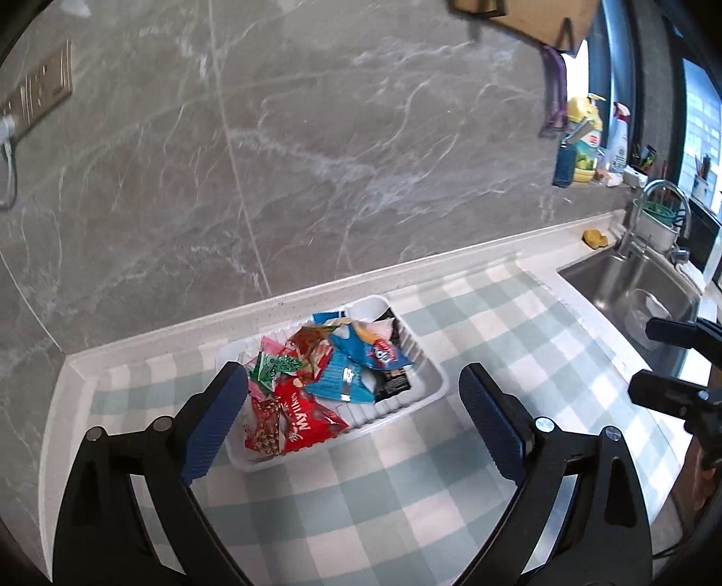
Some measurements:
Quick one: the checked cloth near (451, 496) or the spot at (442, 330), which is farther out from the camera?
[A] the checked cloth near (451, 496)
[B] the spot at (442, 330)
B
Is the spot at (567, 151) more in the foreground than the spot at (183, 208)?
[A] Yes
[B] No
B
Distance of the spot at (449, 389) from the lens?
[A] 33.6 cm
[B] 20.9 cm
A
What's the z-distance of the spot at (142, 409) from the camera?
[A] 57.6 cm
[B] 31.5 cm
B
Need the farther of the spot at (555, 269) and the spot at (499, 361) from the camera.
[A] the spot at (555, 269)
[B] the spot at (499, 361)
A
How far apart, point to point, are the spot at (449, 389) and the checked cloth near (451, 496)?
[A] 8.7 cm
[B] 14.5 cm
B
